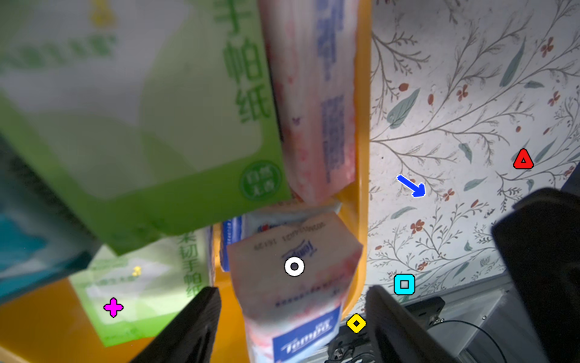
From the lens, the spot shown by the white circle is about 0.076 m away.
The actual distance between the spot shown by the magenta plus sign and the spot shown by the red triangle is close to 0.383 m.
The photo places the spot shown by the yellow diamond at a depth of 0.281 m.
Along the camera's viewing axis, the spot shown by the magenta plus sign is 0.087 m out.
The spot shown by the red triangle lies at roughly 0.234 m from the camera.
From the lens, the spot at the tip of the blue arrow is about 0.211 m away.
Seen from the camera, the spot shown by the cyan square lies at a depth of 0.280 m.
